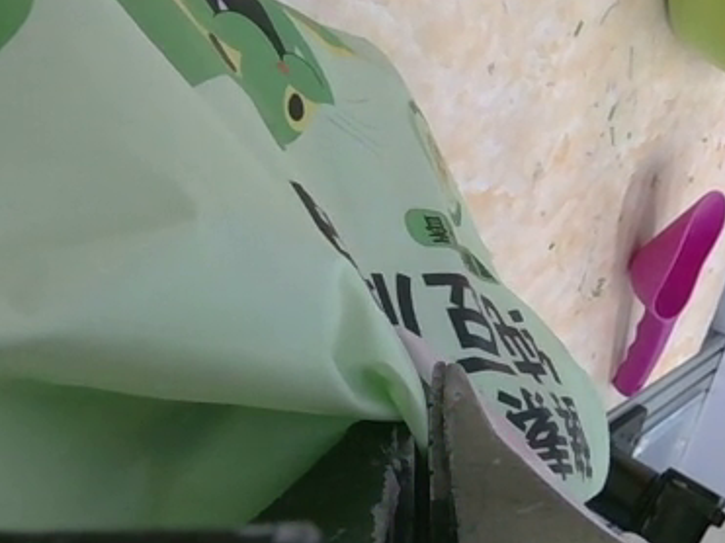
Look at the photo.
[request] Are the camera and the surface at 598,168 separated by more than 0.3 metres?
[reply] yes
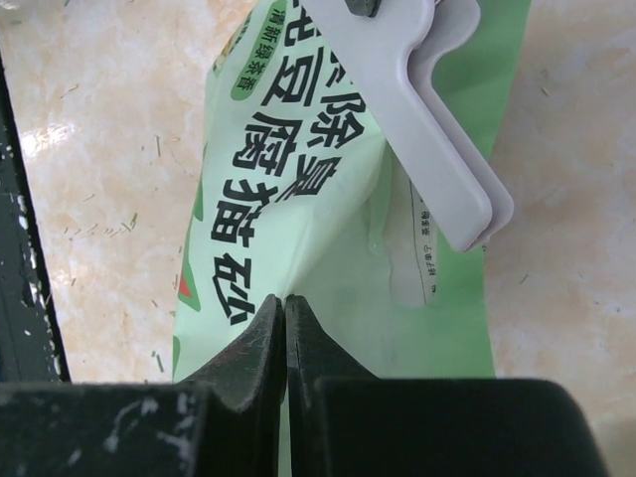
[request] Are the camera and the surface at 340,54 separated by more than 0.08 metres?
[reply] yes
